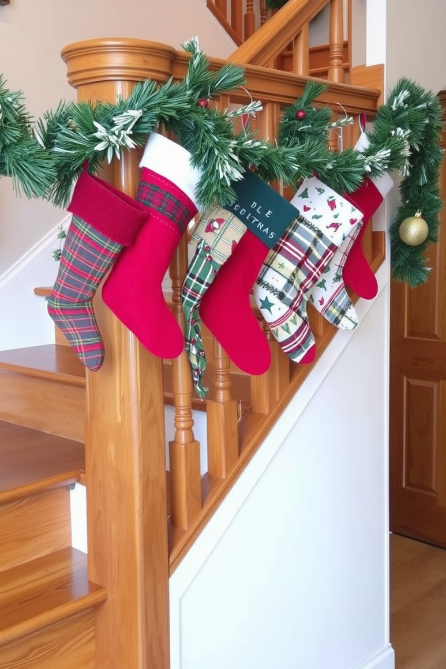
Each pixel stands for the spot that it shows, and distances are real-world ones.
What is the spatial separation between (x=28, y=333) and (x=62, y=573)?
3.50 ft

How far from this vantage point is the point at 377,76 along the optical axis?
205 cm

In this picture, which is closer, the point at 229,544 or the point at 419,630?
the point at 229,544

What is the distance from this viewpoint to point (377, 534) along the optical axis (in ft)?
7.41

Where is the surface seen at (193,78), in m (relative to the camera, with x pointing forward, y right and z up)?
(1.40, -0.06, 0.49)

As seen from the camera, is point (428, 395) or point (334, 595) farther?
point (428, 395)

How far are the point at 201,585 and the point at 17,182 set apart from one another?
3.24ft

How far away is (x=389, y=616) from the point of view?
2.64 m

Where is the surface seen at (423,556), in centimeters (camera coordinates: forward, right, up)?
(332, 89, -99)

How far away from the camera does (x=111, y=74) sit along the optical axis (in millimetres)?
1421

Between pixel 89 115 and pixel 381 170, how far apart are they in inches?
31.1

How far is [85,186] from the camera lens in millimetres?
1364

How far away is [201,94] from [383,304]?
3.20 feet

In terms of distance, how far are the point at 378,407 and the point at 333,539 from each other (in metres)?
0.41

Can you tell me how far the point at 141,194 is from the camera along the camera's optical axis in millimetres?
1441

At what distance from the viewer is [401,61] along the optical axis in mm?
2095

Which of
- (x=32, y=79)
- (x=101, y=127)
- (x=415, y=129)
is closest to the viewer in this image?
(x=101, y=127)

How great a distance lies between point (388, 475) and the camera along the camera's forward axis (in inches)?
89.9

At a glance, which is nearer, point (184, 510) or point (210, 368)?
point (184, 510)

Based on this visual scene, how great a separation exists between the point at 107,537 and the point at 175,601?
0.21 m

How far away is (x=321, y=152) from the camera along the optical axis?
163 cm

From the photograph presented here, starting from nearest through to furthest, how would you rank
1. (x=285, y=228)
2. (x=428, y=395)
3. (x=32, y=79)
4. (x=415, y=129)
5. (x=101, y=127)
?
1. (x=101, y=127)
2. (x=285, y=228)
3. (x=415, y=129)
4. (x=32, y=79)
5. (x=428, y=395)

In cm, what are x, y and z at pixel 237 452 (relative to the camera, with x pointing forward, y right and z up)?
(176, 3, -28)
